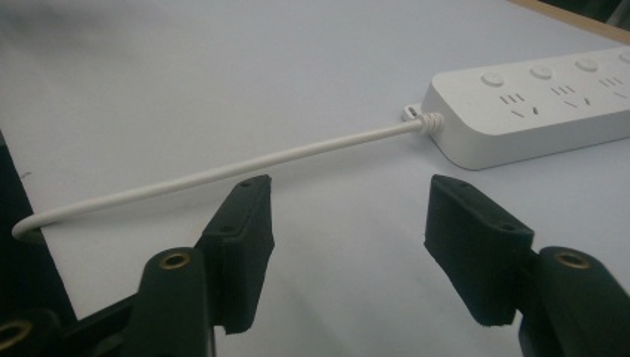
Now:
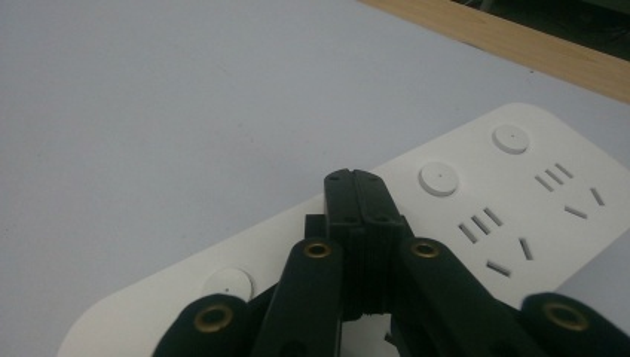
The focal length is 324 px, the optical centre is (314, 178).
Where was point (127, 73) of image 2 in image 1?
[381, 20]
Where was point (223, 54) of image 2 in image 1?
[433, 19]
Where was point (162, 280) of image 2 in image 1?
[462, 72]
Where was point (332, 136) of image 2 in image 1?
[506, 63]
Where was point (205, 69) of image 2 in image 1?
[425, 24]
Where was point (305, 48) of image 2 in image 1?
[483, 23]
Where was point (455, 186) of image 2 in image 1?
[597, 68]
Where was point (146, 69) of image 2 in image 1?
[391, 20]
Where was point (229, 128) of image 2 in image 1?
[446, 51]
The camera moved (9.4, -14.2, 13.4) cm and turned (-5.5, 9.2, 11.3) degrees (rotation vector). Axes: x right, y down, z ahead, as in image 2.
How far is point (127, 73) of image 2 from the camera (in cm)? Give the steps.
Match in image 1: (381, 20)
Lens distortion: small
Corrected for the turn = (381, 20) rotated by (5.5, -9.2, -11.3) degrees = (294, -24)
Shift in x = 294 − 127 = 167 px
Pixels from centre = 294 − 314 = -20 px
Depth = (focal length × move right − pixels from centre × move ahead) ÷ shift = (324 × 9.4 − (-20) × 13.4) ÷ 167 = (3045.6 − (-268)) ÷ 167 = 3313.6 ÷ 167 = 19.8 cm
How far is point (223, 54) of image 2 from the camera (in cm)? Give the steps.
Match in image 1: (433, 19)
Lens distortion: small
Corrected for the turn = (433, 19) rotated by (5.5, -9.2, -11.3) degrees = (346, -30)
Shift in x = 346 − 223 = 123 px
Pixels from centre = 346 − 314 = 32 px
Depth = (focal length × move right − pixels from centre × move ahead) ÷ shift = (324 × 9.4 − 32 × 13.4) ÷ 123 = (3045.6 − 428.8) ÷ 123 = 2616.8 ÷ 123 = 21.3 cm
